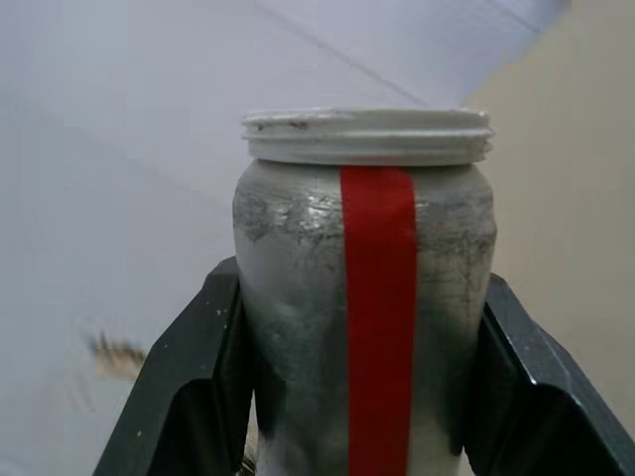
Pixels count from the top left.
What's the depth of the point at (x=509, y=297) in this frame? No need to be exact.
~7 cm
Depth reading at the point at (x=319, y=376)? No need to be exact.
~6 cm
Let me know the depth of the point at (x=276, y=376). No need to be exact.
~7 cm
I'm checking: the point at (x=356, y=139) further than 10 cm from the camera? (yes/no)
no
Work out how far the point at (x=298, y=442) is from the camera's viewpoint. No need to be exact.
~6 cm
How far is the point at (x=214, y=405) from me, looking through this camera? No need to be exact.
~6 cm
